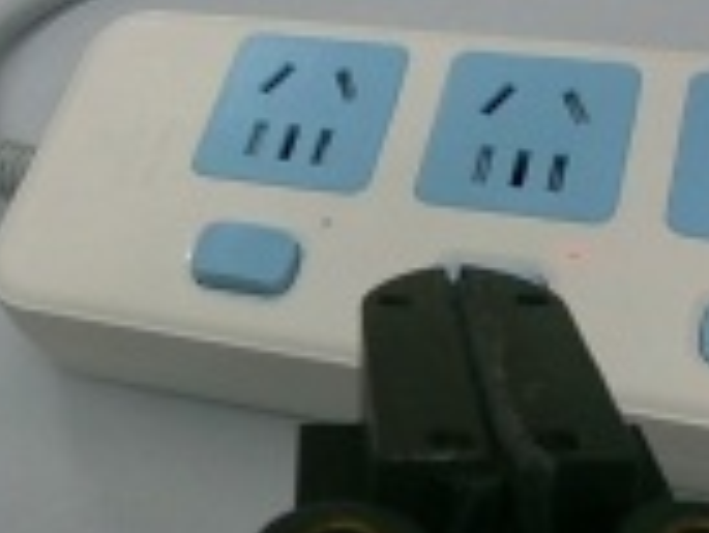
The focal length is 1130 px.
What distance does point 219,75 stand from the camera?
0.706 ft

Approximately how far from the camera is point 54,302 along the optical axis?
19.5 centimetres

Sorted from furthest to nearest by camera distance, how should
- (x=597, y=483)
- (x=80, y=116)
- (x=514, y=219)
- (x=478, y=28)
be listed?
(x=478, y=28) > (x=80, y=116) > (x=514, y=219) > (x=597, y=483)

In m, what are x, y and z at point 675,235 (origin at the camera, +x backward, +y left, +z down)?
(-0.178, -0.051, -0.005)

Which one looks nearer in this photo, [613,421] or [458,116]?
[613,421]

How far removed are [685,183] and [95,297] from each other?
0.331 feet

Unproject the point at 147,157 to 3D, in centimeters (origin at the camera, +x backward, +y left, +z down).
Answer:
(-20.8, 3.8, -2.0)

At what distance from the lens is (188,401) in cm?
21.3

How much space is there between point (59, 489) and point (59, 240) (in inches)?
1.83

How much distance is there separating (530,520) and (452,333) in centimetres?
2.8

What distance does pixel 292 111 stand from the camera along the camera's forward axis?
20.7 cm

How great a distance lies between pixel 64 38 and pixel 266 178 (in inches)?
3.90

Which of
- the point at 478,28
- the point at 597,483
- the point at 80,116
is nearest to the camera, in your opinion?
the point at 597,483

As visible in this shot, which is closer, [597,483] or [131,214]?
[597,483]

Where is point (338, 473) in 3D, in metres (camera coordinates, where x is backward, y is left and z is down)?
(-0.088, 0.001, 0.016)

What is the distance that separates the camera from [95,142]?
0.213 m

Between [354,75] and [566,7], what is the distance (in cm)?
6.4

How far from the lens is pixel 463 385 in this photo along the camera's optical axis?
0.301 feet

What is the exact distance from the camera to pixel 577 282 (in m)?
0.177

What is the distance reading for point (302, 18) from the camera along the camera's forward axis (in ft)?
0.857

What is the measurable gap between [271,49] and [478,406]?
0.460 feet

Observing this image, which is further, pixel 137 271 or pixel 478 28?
pixel 478 28

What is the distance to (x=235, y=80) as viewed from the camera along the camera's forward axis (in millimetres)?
213
